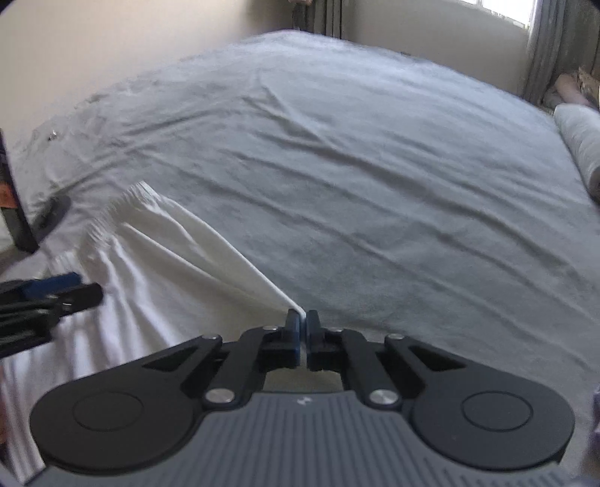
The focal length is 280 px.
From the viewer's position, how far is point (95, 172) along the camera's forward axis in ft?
1.03

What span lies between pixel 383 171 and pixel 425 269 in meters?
0.14

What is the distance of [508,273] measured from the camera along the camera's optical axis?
0.21 metres

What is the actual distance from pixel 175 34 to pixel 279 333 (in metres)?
1.92

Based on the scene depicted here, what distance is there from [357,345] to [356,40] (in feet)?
8.37

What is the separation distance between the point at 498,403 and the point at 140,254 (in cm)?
25.6

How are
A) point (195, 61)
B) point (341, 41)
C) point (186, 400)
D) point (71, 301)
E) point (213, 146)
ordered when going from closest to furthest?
point (186, 400) < point (71, 301) < point (213, 146) < point (195, 61) < point (341, 41)

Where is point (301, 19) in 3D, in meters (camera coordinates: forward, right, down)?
(1.790, -0.008, -1.966)

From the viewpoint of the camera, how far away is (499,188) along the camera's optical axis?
0.31 m

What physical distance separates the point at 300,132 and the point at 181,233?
0.763 feet

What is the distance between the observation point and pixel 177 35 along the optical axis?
48.03 inches

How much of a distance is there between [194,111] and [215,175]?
0.776 ft

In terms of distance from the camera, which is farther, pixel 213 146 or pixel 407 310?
pixel 213 146

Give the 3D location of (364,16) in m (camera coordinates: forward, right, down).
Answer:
(1.664, 0.516, -1.922)

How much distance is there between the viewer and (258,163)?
0.31 metres

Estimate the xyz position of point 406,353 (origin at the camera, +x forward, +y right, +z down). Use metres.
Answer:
(0.074, 0.030, 0.031)

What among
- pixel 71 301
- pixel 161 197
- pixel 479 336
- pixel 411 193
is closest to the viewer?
pixel 71 301

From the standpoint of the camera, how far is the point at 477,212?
0.27m

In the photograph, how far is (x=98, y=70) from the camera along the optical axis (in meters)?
0.94

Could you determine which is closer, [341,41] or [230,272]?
[230,272]

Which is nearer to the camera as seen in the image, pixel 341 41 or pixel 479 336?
pixel 479 336

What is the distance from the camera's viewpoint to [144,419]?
0.145 ft

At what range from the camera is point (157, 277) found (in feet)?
0.67
